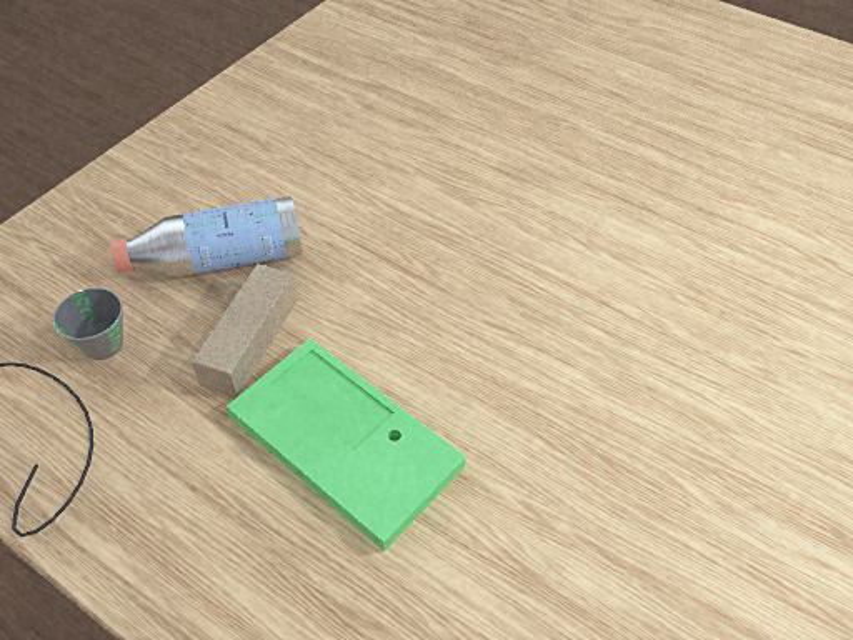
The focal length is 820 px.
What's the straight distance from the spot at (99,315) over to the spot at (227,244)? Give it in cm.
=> 12.6 centimetres.
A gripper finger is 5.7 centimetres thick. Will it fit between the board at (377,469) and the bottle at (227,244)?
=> Yes.
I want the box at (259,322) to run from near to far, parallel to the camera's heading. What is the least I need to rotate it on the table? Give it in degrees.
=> 19°.
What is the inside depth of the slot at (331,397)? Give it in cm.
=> 0.3 centimetres.
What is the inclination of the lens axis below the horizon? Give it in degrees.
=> 51°.
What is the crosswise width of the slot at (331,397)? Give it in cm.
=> 4.6 centimetres.
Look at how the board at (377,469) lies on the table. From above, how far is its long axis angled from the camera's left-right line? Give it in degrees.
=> 41°.
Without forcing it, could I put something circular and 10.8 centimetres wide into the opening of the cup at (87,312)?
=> No.
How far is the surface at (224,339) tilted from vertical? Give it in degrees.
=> 90°.
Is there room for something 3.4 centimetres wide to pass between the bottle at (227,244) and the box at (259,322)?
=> No.
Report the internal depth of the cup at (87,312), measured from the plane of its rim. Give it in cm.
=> 3.4 centimetres.
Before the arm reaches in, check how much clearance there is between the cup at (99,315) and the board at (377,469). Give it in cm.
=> 11.6 centimetres.
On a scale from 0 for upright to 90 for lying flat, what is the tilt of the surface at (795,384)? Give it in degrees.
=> 90°.
